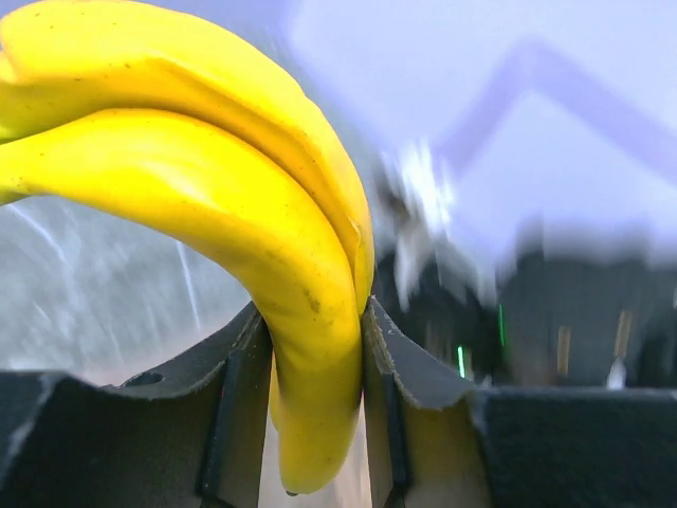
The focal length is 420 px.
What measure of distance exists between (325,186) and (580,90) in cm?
59.8

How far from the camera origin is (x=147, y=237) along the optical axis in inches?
17.09

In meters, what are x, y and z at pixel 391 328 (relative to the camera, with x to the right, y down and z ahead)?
(0.015, 0.019, 0.111)

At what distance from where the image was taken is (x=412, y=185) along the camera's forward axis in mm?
222

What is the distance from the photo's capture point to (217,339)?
101mm

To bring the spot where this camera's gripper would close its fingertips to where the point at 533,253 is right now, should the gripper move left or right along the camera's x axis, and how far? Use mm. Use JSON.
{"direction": "right", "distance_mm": 85}

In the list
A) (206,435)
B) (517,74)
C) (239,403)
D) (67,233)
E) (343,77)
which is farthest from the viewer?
(343,77)

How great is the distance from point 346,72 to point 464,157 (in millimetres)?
278

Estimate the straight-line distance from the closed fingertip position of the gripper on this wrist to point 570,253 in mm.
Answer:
99

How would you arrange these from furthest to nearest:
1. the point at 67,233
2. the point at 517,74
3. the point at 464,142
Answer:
1. the point at 464,142
2. the point at 517,74
3. the point at 67,233

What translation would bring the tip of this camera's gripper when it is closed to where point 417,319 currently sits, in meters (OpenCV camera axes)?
(0.048, 0.015, 0.068)

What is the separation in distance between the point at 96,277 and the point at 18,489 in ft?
1.336

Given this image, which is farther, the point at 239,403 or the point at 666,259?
the point at 666,259

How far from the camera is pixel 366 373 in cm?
11.8

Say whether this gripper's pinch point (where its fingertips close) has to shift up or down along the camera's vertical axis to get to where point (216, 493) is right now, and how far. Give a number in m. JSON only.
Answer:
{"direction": "down", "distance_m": 0.026}

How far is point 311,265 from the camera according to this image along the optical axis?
0.321 ft

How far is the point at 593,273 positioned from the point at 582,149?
1.700ft

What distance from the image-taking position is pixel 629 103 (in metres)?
0.526

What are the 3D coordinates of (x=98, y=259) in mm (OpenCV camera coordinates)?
(-231, 3, 398)

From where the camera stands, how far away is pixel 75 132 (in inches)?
3.10

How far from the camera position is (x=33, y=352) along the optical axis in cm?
33.2

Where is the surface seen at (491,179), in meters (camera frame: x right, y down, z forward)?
(0.255, -0.128, 0.681)

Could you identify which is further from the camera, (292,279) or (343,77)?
(343,77)

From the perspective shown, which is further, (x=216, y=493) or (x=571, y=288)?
(x=571, y=288)

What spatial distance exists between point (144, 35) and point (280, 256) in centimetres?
5.0

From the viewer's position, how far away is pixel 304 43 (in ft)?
2.647

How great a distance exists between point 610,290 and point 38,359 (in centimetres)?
39.3
